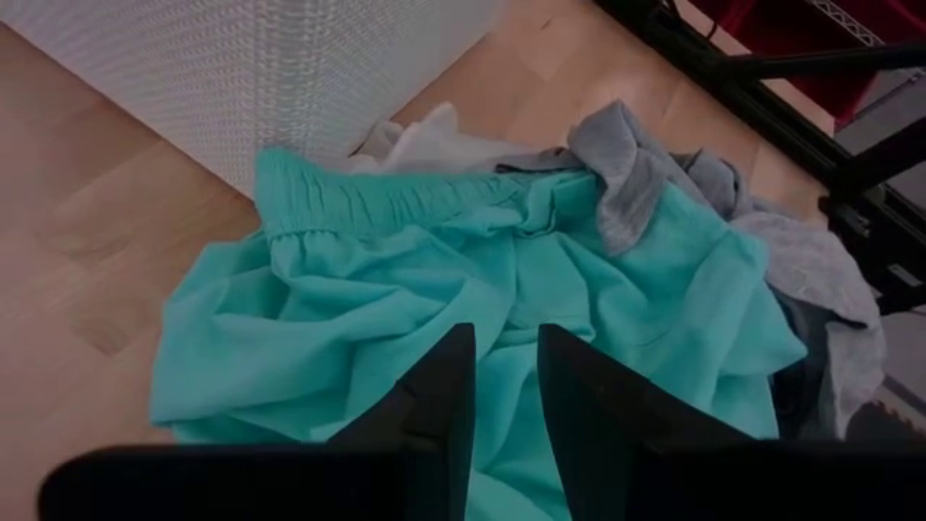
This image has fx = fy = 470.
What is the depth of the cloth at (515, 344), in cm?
23.6
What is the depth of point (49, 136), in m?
0.28
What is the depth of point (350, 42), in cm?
20.4
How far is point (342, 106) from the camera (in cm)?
25.1
